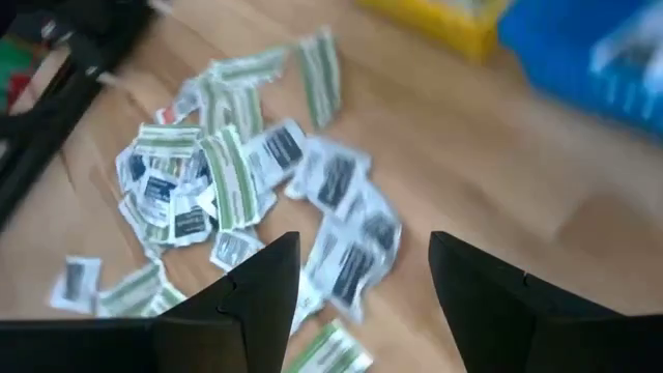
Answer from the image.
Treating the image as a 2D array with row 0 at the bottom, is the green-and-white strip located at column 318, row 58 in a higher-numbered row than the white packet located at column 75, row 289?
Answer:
Yes.
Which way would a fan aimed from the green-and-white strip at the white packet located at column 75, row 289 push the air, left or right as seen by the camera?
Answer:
Left.
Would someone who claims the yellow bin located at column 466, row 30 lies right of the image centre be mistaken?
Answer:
No.
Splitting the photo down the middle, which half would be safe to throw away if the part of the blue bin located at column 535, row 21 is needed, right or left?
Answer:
Left.
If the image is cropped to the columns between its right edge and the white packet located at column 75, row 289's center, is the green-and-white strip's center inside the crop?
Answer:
Yes.
